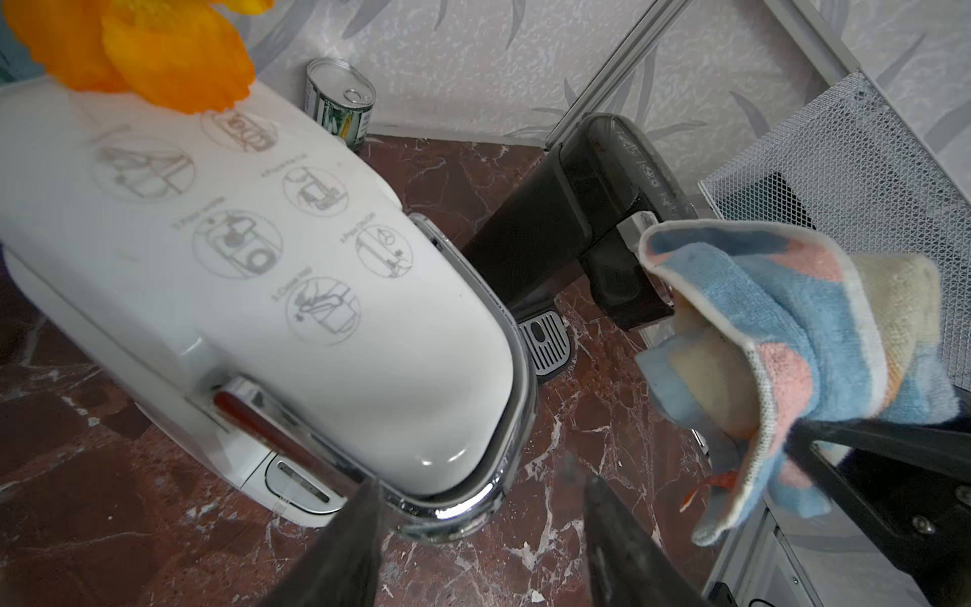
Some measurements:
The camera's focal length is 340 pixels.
Input: Distance from the jaw tips to the black coffee machine located at [568, 226] along the approach axis (meters)? Answer in a sentence.
Output: To be level with the black coffee machine located at [568, 226], the gripper must still advance 0.255 m.
Input: What left/right and up/down correction puts the cloth located at [807, 332] dead ahead of the jaws (meters)? Answer in a sentence.
Output: The planar move that aligns the end effector with the cloth located at [807, 332] is 0.142 m to the right and 0.010 m up.
Input: Follow the gripper's pointing line: does it get within 0.037 m of the black coffee machine located at [568, 226]?
Output: no
Input: In the wrist-mounted camera's picture, how far above or below the tool's aim does the can located at [339, 104] appear (meters)? Answer in a sentence.
Output: The gripper's vertical error to the can located at [339, 104], expressed in its own frame, is 0.101 m up.
Input: How far does the can located at [339, 104] sit to either side of the jaws (meters)? Answer in a sentence.
Output: The lateral offset of the can located at [339, 104] from the gripper fingertips is 0.163 m to the left.
